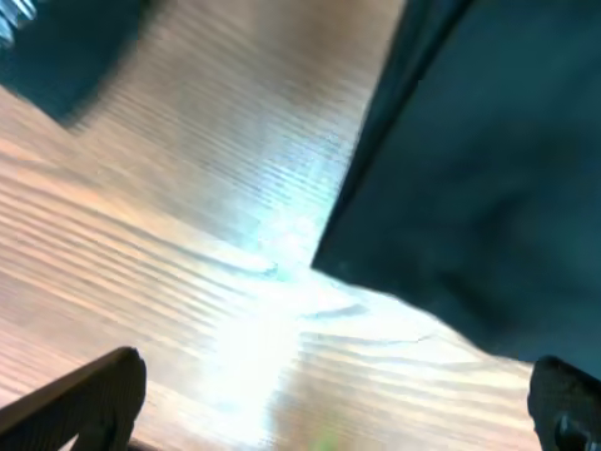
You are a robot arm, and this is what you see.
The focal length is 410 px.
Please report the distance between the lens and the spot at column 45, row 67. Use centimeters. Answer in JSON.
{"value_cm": 12.7}
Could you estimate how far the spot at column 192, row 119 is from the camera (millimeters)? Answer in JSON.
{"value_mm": 145}
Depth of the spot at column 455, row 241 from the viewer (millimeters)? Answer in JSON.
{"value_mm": 143}
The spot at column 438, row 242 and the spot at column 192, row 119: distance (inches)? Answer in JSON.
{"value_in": 3.8}
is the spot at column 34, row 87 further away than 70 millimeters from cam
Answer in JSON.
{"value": true}
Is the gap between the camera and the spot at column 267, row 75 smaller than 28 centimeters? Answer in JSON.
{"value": true}
